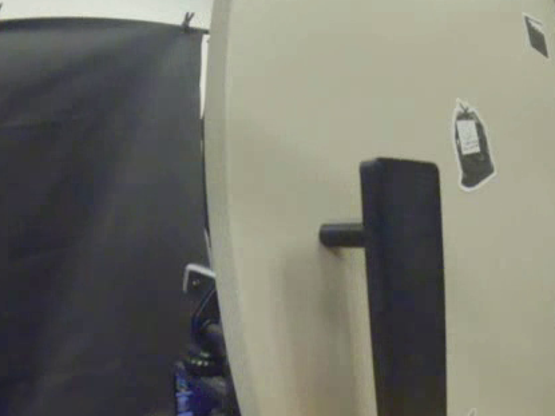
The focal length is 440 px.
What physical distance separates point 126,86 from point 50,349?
0.750 m

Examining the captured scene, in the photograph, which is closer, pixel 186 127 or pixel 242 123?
pixel 242 123

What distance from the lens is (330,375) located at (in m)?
0.139

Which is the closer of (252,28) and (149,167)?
(252,28)

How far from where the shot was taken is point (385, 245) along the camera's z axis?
106 mm

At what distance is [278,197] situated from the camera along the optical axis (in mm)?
138

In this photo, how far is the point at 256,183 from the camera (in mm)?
134

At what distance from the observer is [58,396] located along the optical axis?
0.904m

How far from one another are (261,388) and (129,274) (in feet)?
2.836

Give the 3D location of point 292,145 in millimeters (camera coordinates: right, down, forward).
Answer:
(4, -24, 143)

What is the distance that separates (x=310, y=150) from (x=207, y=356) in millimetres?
162

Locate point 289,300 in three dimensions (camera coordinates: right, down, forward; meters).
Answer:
(0.004, 0.033, 0.135)

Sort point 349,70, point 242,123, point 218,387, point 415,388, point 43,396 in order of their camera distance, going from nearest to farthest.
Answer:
point 415,388 → point 242,123 → point 349,70 → point 218,387 → point 43,396

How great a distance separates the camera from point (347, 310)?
5.79 inches

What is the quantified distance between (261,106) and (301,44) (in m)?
0.035

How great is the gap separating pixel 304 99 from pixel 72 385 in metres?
1.047

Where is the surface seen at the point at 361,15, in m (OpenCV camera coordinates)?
(0.029, -0.097, 0.170)

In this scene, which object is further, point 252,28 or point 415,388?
point 252,28

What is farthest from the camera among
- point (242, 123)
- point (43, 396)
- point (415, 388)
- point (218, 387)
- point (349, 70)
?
point (43, 396)

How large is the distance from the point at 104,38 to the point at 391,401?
1305 millimetres

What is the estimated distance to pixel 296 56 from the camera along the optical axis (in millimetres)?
148

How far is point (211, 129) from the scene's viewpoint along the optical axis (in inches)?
5.28

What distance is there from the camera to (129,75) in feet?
3.435
